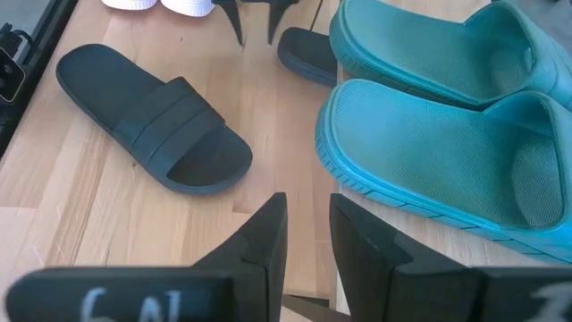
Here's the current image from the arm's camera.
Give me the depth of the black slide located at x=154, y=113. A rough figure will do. The depth is 29 cm.
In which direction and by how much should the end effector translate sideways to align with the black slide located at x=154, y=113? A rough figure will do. Maybe 14 cm to the left.
